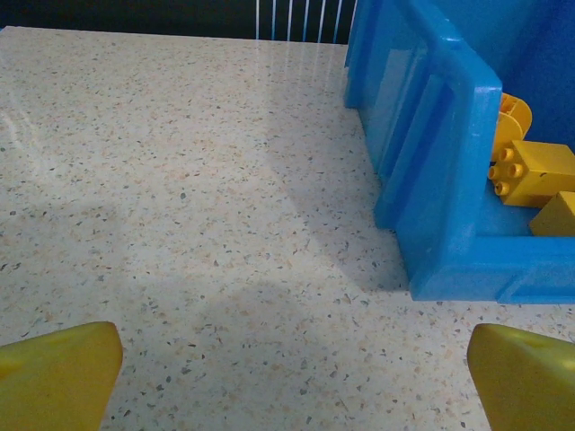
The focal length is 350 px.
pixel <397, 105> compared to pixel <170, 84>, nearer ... Pixel <397, 105>.
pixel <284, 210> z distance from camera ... 224 mm.
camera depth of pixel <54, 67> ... 322 mm.
